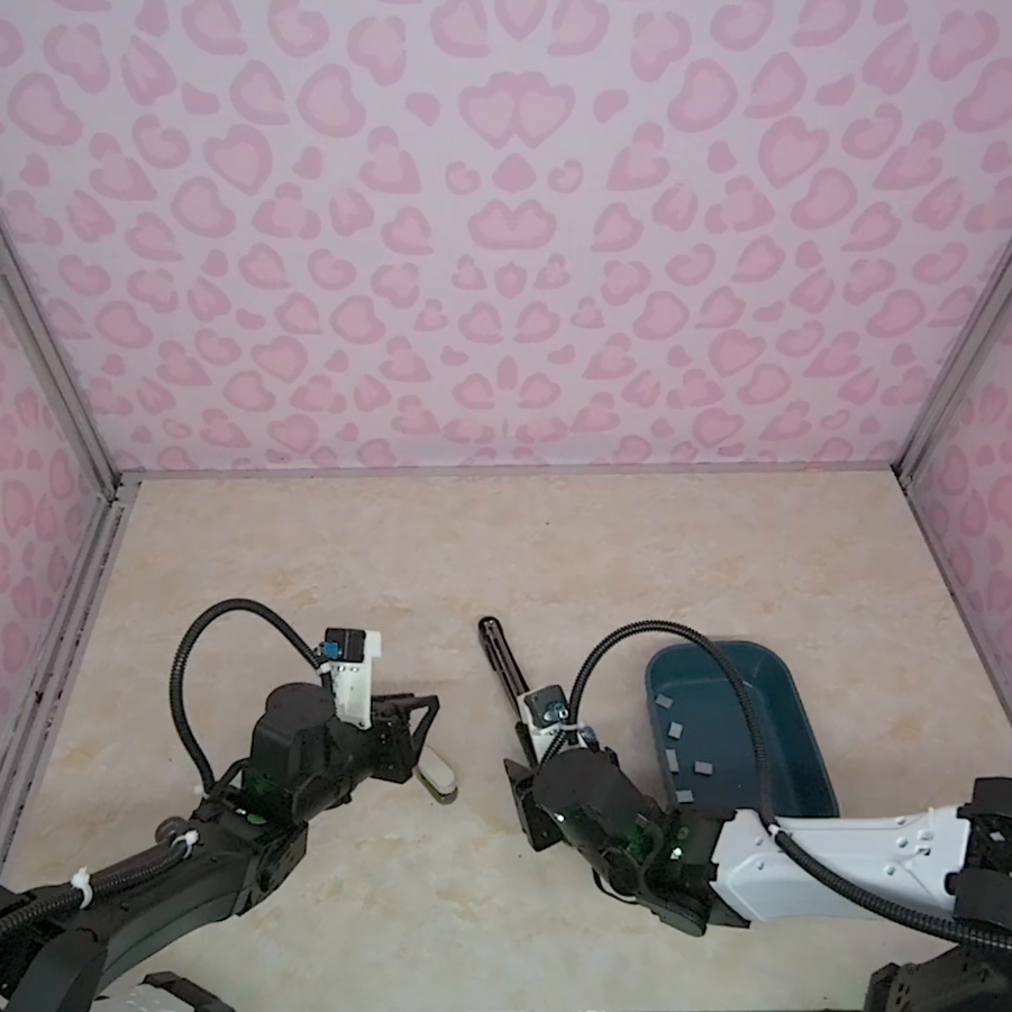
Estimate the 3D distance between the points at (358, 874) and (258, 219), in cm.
73.5
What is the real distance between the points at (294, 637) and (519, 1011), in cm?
40.9
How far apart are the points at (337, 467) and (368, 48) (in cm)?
57.4
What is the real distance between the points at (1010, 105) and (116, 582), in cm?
118.1
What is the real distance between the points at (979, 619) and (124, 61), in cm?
120.7
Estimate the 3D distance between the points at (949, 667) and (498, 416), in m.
0.660
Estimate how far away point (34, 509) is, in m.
1.099
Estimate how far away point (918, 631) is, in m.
1.058
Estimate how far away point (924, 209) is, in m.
0.967
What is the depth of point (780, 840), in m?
0.562
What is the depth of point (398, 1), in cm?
81.6
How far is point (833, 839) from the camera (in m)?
0.543
